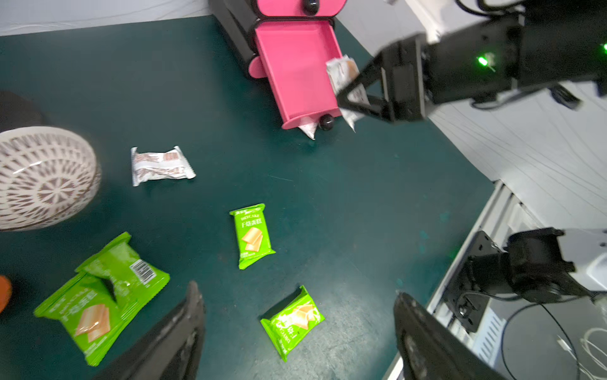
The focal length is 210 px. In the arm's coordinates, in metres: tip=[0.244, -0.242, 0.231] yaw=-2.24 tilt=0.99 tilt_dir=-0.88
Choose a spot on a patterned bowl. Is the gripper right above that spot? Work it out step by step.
Patterned bowl: at (49, 167)
Where the gripper would land: (250, 305)
Offset right in the image ≈ -0.260 m
Offset up in the image ≈ 0.141 m
Image right, in the arm's axes = (cos(yaw), sin(yaw)) = (cos(-2.24), sin(-2.24)) = (-0.620, -0.784)
Image up, in the arm's axes = (-sin(yaw), cos(yaw)) = (0.784, -0.620)
Move = offset right × image right + offset up × image up = -0.260 × (-0.620, -0.784) + 0.141 × (0.784, -0.620) = (0.272, 0.116) m
Target = tip + move = (0.244, -0.242) + (0.272, 0.116) = (0.516, -0.126) m
Length of the move = √(0.272² + 0.116²) = 0.296 m
Lined up (within 0.02 m)? 0.296 ≥ 0.02, so no
